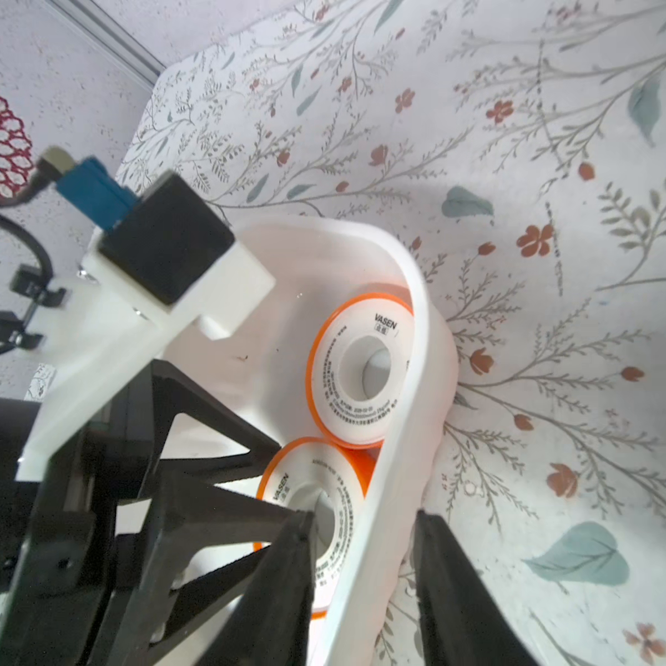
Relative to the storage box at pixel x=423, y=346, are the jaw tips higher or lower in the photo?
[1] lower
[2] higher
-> 1
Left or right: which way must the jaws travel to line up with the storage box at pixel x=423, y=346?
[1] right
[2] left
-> 1
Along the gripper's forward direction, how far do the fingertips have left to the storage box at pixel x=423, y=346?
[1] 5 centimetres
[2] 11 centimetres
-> 1
